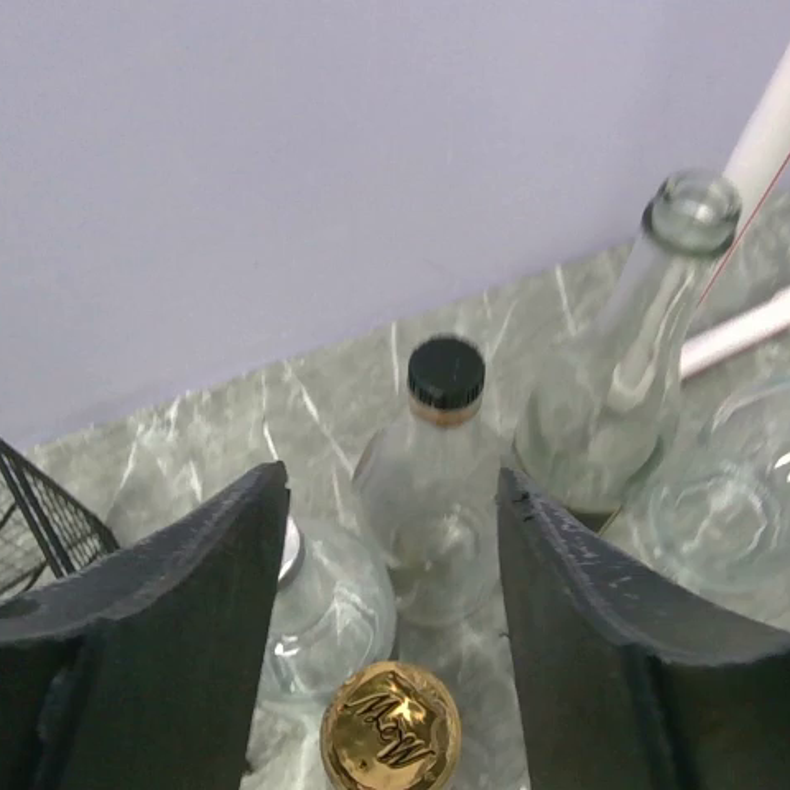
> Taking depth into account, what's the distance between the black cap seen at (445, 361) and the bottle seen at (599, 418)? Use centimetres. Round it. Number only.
11
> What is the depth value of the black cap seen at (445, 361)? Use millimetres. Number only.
262
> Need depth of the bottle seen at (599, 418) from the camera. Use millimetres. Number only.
338
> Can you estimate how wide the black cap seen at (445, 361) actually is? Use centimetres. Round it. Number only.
3
